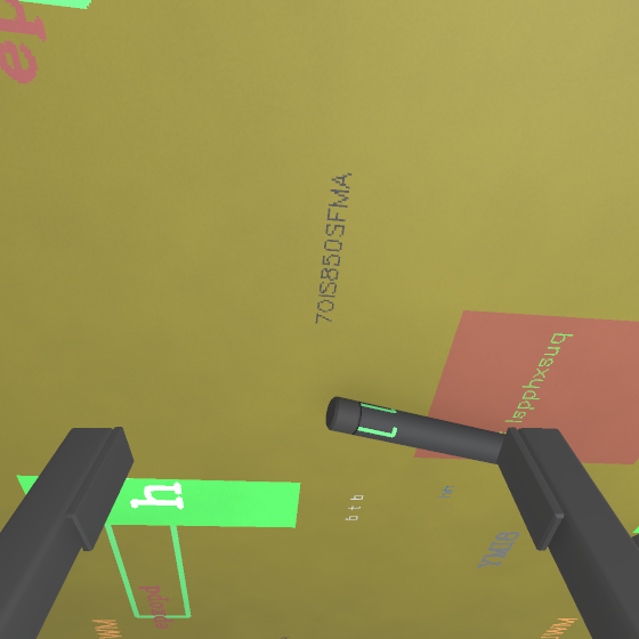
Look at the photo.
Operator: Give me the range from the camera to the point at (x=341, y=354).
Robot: 0.145 metres
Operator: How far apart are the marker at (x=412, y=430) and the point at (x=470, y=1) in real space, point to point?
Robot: 0.128 metres
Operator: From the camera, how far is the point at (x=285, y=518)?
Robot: 0.199 metres
